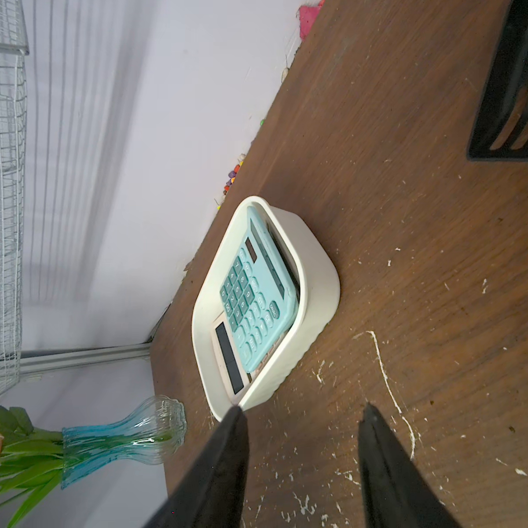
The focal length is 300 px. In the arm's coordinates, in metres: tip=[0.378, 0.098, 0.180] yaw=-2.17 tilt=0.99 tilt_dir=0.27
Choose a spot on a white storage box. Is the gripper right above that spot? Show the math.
White storage box: pixel (307, 261)
Where the gripper would land: (488, 354)
Error right in the image ≈ -0.127 m
Error up in the image ≈ 0.066 m
Image right, in the arm's axes = (cos(yaw), sin(yaw)) = (cos(-2.17), sin(-2.17)) = (-0.564, -0.826)
Image up, in the arm's axes = (-sin(yaw), cos(yaw)) = (0.826, -0.564)
Move = error right × image right + error up × image up = -0.127 × (-0.564, -0.826) + 0.066 × (0.826, -0.564) = (0.126, 0.068) m
Target = tip + move = (0.378, 0.098) + (0.126, 0.068) = (0.504, 0.166) m
Length of the move = √(0.126² + 0.068²) = 0.143 m
Lined up (within 0.02 m)? 0.143 ≥ 0.02, so no
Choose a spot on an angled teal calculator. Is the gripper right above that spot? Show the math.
Angled teal calculator: pixel (258, 288)
Where the gripper would land: (488, 354)
Error right in the image ≈ -0.200 m
Error up in the image ≈ 0.041 m
Image right, in the arm's axes = (cos(yaw), sin(yaw)) = (cos(-2.17), sin(-2.17)) = (-0.564, -0.826)
Image up, in the arm's axes = (-sin(yaw), cos(yaw)) = (0.826, -0.564)
Move = error right × image right + error up × image up = -0.200 × (-0.564, -0.826) + 0.041 × (0.826, -0.564) = (0.147, 0.142) m
Target = tip + move = (0.378, 0.098) + (0.147, 0.142) = (0.525, 0.240) m
Length of the move = √(0.147² + 0.142²) = 0.204 m
Lined up (within 0.02 m)? 0.204 ≥ 0.02, so no
